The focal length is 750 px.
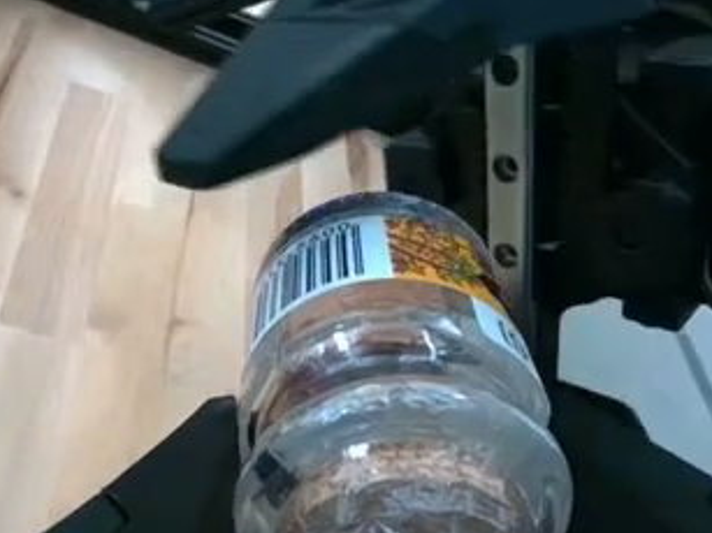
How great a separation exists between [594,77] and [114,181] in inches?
15.05

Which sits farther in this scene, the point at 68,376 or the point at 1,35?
the point at 1,35

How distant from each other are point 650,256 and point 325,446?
0.104 metres

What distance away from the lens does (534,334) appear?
0.171m

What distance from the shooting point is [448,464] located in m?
0.074

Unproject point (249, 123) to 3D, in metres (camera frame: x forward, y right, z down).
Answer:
(0.097, -0.014, -0.018)

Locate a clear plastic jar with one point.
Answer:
[397,427]

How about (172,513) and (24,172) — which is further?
(24,172)

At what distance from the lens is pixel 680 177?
0.493 feet

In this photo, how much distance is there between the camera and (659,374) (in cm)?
218.6

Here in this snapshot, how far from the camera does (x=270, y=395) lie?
0.274 ft

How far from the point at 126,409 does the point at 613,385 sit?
1862mm

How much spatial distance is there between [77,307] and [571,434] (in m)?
0.352

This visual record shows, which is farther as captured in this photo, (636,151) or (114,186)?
(114,186)

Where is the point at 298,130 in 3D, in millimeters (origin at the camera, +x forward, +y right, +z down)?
(101, -8, -18)

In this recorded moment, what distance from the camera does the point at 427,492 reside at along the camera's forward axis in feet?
0.239

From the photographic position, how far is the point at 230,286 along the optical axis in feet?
1.521

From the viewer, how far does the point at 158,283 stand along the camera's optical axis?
436 mm
